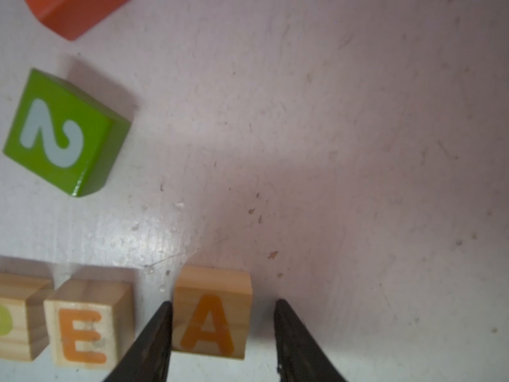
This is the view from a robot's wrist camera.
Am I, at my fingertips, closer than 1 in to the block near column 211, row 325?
Yes.

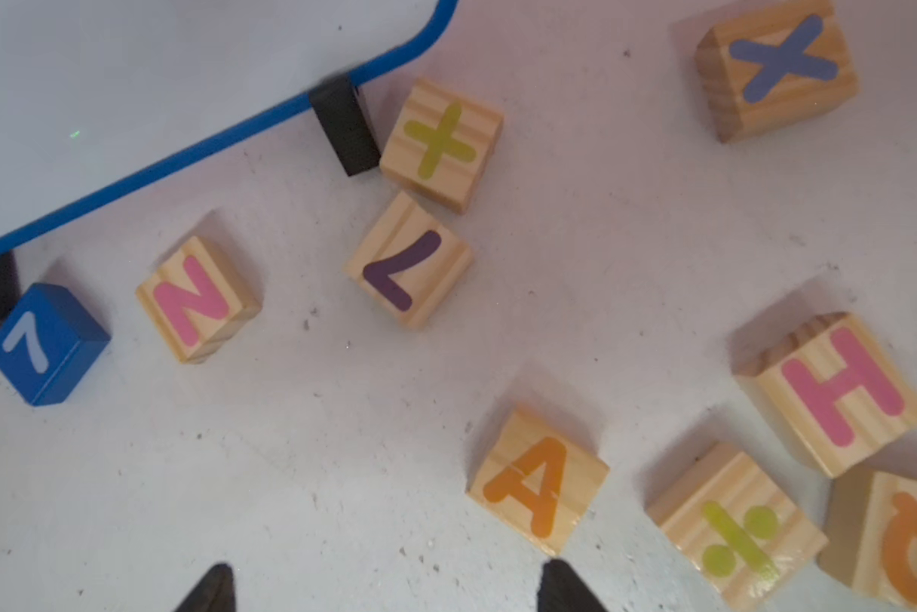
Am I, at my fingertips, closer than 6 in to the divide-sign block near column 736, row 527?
Yes.

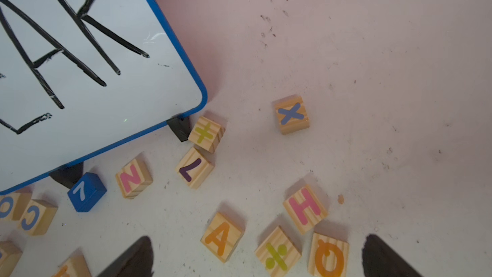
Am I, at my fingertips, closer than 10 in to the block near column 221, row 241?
Yes.

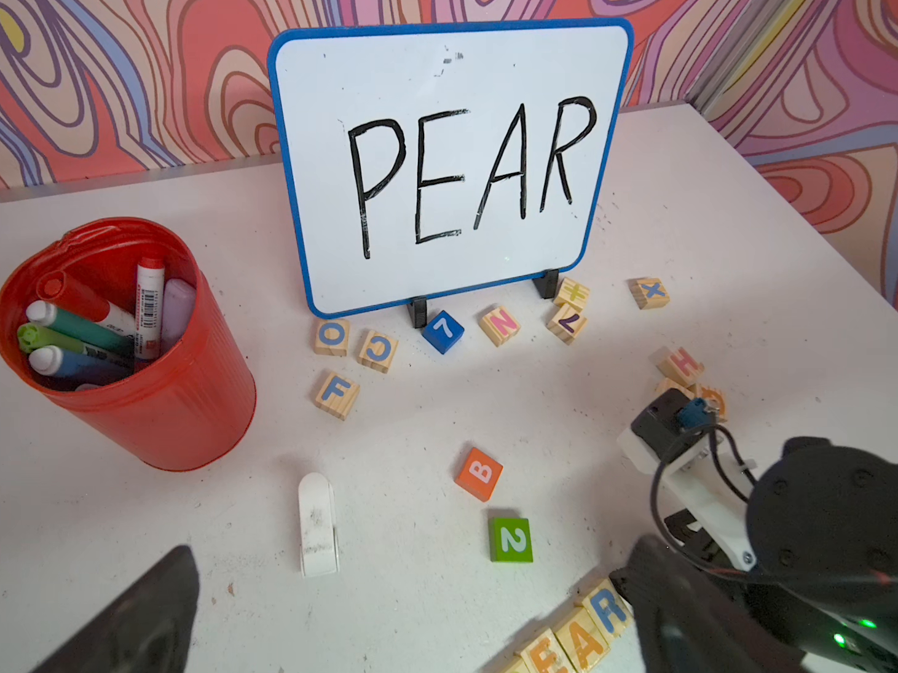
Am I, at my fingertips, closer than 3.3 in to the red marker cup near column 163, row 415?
No.

